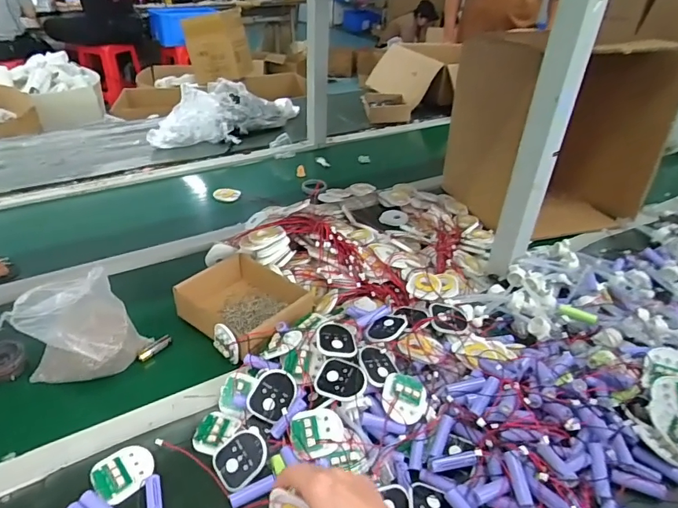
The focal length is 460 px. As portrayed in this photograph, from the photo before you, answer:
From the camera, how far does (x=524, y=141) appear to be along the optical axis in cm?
66.4

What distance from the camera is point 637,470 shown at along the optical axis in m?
0.485

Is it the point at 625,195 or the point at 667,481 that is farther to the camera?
the point at 625,195

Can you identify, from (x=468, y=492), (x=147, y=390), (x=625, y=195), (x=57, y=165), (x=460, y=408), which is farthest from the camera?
(x=57, y=165)

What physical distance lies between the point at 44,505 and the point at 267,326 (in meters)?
0.296

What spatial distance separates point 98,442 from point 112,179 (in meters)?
0.695

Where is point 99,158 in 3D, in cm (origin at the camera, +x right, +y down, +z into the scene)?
(-59.2, -23.5, 112.0)

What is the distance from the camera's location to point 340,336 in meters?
0.576

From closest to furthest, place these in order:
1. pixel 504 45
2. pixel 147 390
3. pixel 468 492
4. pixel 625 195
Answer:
pixel 468 492
pixel 147 390
pixel 504 45
pixel 625 195

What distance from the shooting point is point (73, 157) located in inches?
43.86

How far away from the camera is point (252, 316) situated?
0.684 metres

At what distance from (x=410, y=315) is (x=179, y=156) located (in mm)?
847

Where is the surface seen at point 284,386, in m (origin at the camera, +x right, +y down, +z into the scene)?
(-0.064, 0.154, 0.532)

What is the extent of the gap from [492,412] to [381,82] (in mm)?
1307

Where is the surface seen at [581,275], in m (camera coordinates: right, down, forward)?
(0.368, 0.033, 0.705)

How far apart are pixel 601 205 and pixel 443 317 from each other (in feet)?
1.653

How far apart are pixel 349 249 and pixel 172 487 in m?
0.395

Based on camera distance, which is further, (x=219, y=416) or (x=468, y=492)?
(x=219, y=416)

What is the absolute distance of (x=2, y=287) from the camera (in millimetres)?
681

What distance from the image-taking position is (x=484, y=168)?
88.2 cm

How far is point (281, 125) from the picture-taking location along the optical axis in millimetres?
1326

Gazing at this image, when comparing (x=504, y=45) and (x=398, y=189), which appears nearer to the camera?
(x=504, y=45)

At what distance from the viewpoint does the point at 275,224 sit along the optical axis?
757 millimetres
